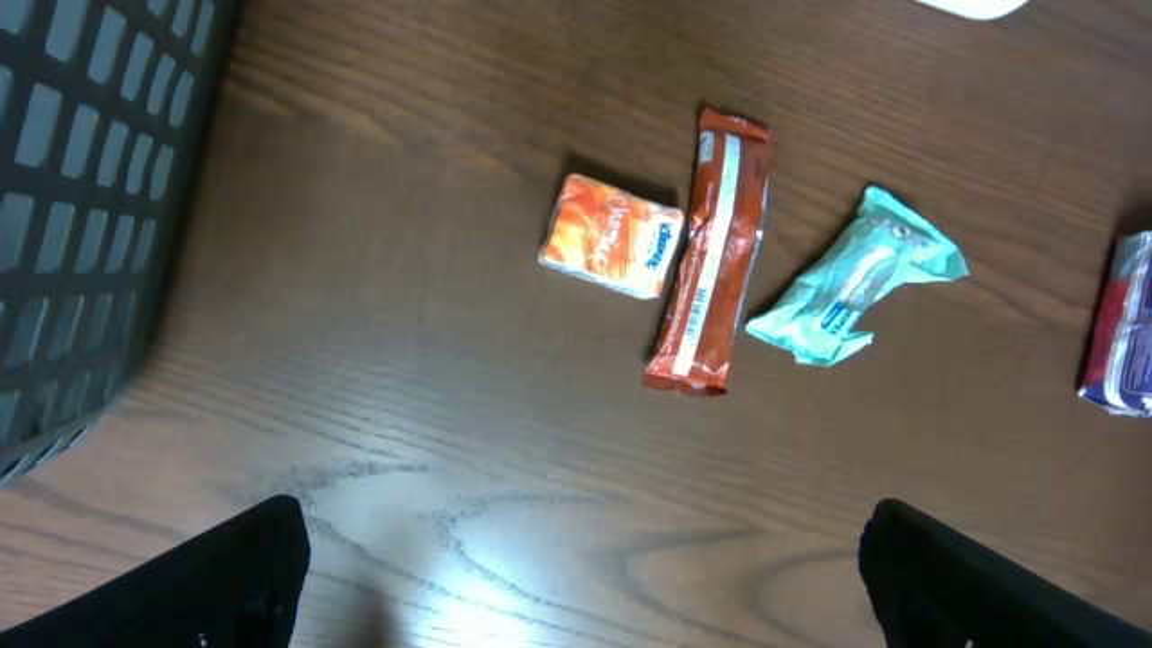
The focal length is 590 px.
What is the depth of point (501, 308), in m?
0.36
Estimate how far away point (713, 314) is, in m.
0.35
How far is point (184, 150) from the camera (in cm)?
31.0
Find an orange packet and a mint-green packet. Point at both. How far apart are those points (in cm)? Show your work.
Orange packet: pixel (733, 162), depth: about 34.5 cm
Mint-green packet: pixel (893, 251), depth: about 34.9 cm
Offset across the image: about 11.0 cm
Depth offset = 34.9 - 34.5 = 0.4 cm
Distance = sqrt(offset across the image^2 + depth offset^2) = sqrt(11.0^2 + 0.4^2) = 11.0 cm
